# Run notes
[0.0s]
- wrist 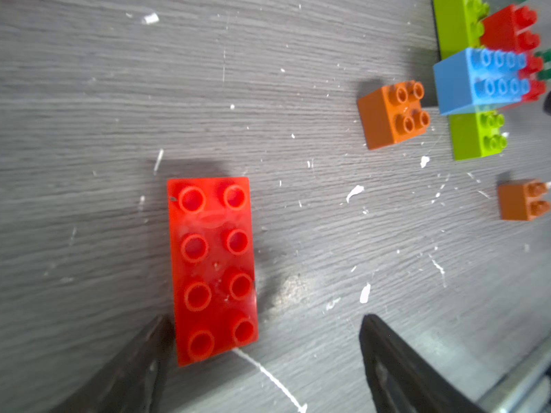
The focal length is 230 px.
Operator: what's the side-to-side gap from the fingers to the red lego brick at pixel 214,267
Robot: Left: 1.7 cm.
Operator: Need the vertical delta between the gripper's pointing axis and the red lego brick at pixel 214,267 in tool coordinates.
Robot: Up: 2.9 cm.
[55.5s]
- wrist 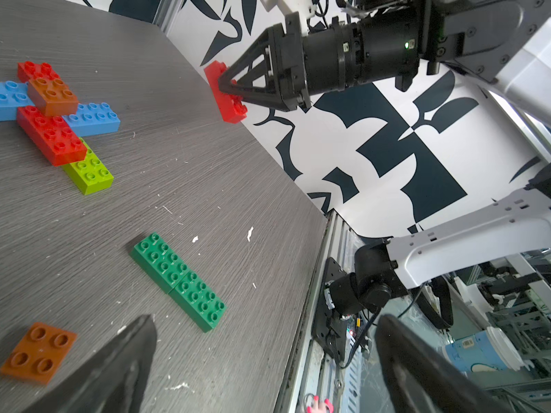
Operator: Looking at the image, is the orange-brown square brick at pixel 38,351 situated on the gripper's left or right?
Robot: Left.
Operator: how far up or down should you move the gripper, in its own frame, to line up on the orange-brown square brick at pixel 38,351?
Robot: Down: 8.6 cm.
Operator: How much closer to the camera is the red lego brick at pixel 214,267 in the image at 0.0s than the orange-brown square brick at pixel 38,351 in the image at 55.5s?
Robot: 8.9 cm.
